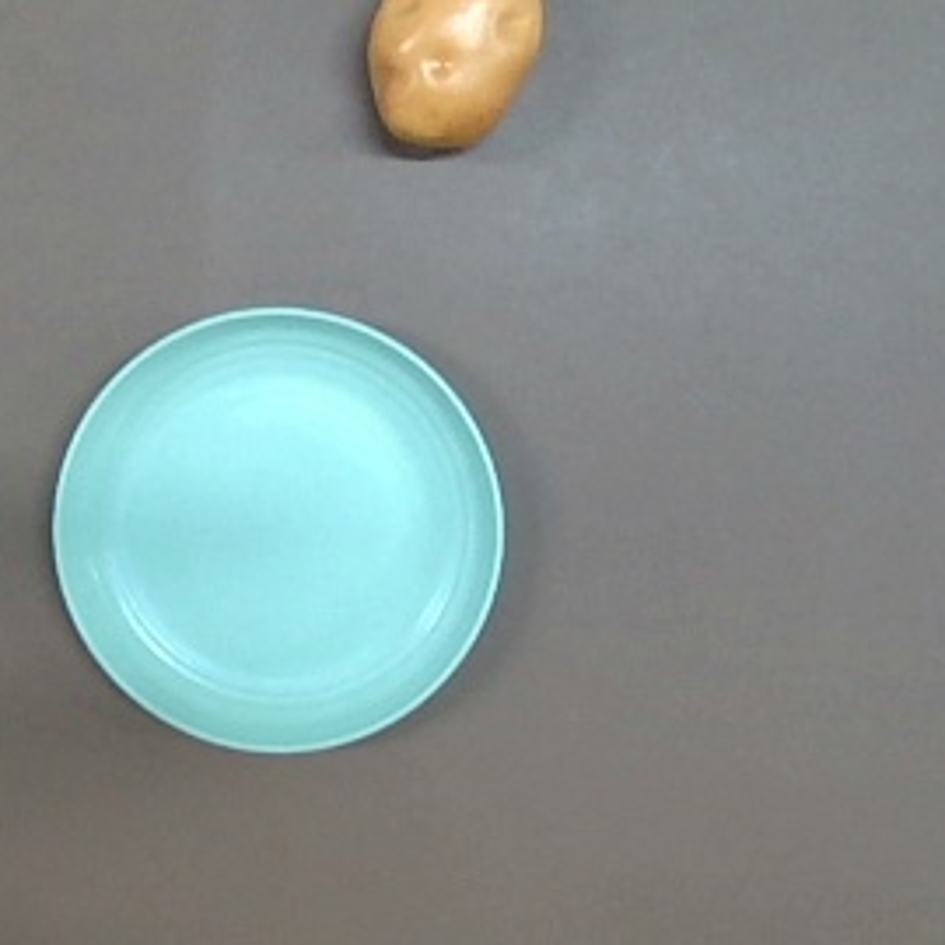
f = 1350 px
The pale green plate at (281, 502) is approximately 0.20 m in width.
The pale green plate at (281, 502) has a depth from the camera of 0.60 m.
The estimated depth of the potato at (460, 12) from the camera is 0.53 m.
